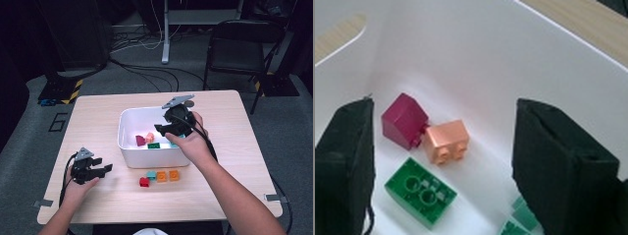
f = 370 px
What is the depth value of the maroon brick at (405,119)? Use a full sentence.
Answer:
The range from the camera to the maroon brick at (405,119) is 0.305m.
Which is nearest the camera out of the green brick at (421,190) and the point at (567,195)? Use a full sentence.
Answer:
Of the green brick at (421,190) and the point at (567,195), the shallower in depth is the point at (567,195).
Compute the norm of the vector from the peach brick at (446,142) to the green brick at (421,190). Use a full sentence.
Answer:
The estimated distance from the green brick at (421,190) to the peach brick at (446,142) is 0.042m.
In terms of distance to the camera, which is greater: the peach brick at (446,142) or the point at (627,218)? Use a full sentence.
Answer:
Of the peach brick at (446,142) and the point at (627,218), the one sitting further away is the peach brick at (446,142).
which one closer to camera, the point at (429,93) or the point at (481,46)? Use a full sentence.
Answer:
The point at (429,93) and the point at (481,46) differ in depth, and the closer of them is the point at (481,46).
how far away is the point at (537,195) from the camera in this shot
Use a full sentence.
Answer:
The camera's distance to the point at (537,195) comes out to 0.089m.
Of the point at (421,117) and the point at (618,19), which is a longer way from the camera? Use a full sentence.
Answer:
For the point at (421,117) versus the point at (618,19), the deeper object is the point at (618,19).
